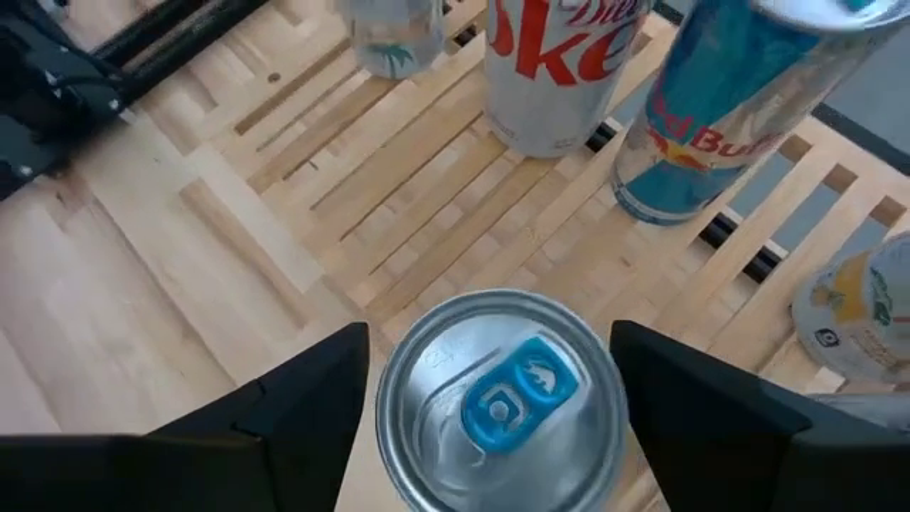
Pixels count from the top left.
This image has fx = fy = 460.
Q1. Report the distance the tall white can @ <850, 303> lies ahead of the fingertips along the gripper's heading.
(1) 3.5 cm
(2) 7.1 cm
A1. (2) 7.1 cm

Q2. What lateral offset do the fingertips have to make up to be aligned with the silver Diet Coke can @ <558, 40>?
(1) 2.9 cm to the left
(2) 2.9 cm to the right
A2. (2) 2.9 cm to the right

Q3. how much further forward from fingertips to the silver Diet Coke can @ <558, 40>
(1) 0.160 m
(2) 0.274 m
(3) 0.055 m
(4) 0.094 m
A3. (4) 0.094 m

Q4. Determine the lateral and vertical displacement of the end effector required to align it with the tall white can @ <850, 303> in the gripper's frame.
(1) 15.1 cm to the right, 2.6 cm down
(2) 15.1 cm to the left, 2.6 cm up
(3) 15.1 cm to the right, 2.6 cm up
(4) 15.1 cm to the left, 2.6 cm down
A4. (1) 15.1 cm to the right, 2.6 cm down

